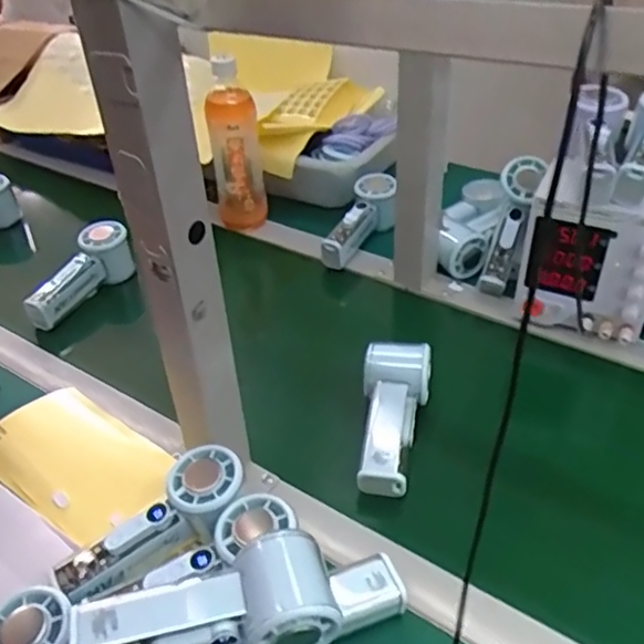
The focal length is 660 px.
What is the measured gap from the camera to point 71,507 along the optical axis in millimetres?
547

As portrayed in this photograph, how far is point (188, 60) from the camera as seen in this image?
43.67 inches

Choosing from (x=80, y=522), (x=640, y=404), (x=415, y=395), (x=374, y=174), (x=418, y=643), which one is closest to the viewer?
(x=418, y=643)

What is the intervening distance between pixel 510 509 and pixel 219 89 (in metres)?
0.633

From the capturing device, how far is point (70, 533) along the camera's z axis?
1.732ft

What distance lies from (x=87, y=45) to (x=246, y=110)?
49.4cm

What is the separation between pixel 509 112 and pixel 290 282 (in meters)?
0.418

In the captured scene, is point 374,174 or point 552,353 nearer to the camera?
point 552,353

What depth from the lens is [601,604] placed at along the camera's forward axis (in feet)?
2.611

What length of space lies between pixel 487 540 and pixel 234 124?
0.605 meters

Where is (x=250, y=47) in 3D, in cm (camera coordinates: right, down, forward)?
(-10.9, -41.9, 100.7)

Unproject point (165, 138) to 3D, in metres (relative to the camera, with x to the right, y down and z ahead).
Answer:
(-0.088, -0.103, 0.372)

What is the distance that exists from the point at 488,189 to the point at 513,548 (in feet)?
1.480

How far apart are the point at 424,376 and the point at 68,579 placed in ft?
1.093

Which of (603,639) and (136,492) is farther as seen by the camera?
(603,639)

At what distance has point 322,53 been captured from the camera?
1.083 metres

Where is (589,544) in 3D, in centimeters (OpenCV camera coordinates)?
(32.4, 27.0, 80.0)

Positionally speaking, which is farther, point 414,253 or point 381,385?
point 414,253

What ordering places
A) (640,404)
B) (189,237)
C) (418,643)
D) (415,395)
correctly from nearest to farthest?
1. (189,237)
2. (418,643)
3. (415,395)
4. (640,404)

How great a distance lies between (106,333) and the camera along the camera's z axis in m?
0.819

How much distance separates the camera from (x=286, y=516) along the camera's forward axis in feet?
1.525

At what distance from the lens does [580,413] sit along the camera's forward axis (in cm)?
76.4

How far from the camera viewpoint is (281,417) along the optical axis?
1231 mm
